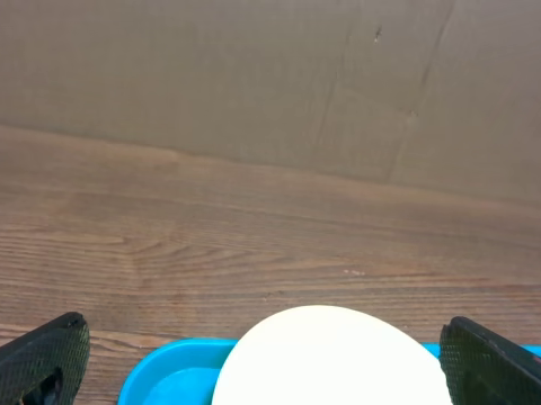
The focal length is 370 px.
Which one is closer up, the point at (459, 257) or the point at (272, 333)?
The point at (272, 333)
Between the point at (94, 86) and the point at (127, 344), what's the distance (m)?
0.435 metres
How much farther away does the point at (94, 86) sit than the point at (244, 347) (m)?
0.309 metres
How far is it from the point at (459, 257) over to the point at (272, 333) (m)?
0.338 metres
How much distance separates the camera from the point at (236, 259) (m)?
0.394 metres
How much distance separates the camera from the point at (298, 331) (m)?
0.281 metres
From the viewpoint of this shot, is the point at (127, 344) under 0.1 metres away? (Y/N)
N
